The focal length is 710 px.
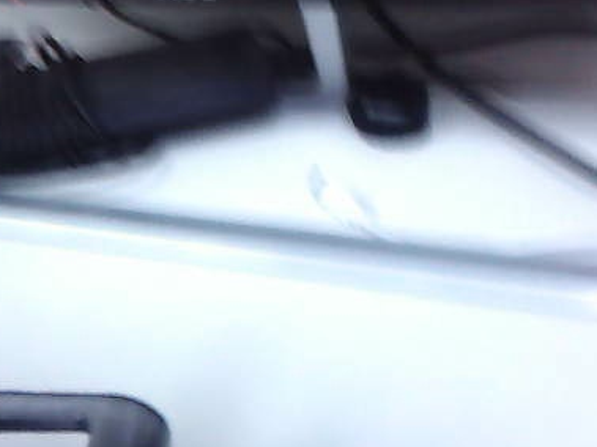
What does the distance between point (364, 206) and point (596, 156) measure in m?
0.110

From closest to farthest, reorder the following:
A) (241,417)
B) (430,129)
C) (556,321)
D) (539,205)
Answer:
(241,417) → (556,321) → (539,205) → (430,129)

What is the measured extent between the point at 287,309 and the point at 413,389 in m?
0.054

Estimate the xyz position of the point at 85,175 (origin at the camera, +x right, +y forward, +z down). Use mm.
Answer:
(-99, 326, -22)

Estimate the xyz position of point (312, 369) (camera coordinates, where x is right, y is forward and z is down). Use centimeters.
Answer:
(0.4, 23.2, 4.7)

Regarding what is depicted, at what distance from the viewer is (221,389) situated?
8.90 inches

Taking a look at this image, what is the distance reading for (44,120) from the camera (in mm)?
315

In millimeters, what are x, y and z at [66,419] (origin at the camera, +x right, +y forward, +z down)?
(-29, 89, 25)

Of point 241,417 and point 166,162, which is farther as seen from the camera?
point 166,162

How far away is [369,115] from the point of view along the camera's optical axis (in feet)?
1.139

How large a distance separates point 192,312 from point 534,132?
0.193 meters

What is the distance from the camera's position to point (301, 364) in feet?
0.769

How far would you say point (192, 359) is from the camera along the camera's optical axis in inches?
9.31

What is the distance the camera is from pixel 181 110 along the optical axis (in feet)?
1.094

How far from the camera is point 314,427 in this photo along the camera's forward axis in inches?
8.41

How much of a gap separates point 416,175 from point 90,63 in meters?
0.167

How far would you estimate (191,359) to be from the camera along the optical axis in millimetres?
237

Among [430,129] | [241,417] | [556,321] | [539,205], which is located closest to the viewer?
[241,417]

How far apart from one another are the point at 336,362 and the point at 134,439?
0.152m

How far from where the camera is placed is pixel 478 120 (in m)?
0.363

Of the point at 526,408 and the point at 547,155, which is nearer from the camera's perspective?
the point at 526,408

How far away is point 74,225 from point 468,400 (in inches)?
6.68

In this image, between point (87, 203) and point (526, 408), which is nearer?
point (526, 408)
